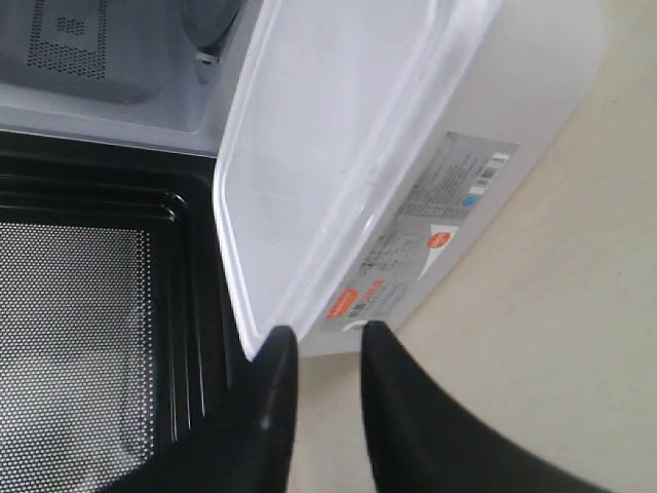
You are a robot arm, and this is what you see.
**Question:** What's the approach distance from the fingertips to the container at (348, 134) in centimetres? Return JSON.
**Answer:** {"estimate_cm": 7.2}

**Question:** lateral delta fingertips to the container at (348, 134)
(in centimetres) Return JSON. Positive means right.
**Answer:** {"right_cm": 0.9}

